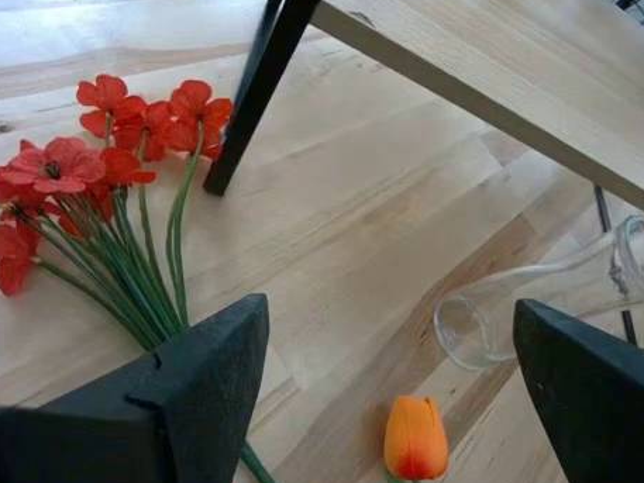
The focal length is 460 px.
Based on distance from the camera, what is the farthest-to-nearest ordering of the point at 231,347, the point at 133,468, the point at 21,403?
the point at 21,403
the point at 231,347
the point at 133,468

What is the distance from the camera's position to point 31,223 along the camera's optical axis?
224mm

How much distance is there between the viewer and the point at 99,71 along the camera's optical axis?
293 millimetres

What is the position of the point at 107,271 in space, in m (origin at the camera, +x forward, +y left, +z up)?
(0.238, 0.107, -0.015)

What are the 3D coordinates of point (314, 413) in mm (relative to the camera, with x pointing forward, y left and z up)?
(260, 4, -98)

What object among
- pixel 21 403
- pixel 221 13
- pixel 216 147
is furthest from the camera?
pixel 221 13

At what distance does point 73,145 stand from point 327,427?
194 millimetres

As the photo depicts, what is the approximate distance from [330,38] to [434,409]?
1.029 ft

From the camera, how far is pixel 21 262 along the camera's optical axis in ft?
0.717

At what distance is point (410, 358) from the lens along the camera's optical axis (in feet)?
0.985

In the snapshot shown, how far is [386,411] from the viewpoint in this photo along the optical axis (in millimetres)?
278

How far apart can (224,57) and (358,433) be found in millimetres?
274

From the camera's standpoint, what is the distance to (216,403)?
0.078m

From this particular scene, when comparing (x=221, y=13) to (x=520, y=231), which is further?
(x=520, y=231)

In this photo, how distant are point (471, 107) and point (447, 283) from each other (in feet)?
0.569

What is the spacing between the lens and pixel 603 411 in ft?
0.235

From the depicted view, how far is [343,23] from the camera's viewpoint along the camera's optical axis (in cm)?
17.4

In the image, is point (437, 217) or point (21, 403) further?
point (437, 217)

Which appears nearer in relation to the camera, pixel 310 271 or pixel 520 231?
pixel 310 271

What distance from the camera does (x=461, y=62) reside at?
0.634 ft

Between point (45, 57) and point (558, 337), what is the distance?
0.315 meters

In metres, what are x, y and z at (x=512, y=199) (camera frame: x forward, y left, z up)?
(0.418, -0.180, 0.040)

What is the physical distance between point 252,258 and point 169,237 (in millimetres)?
49
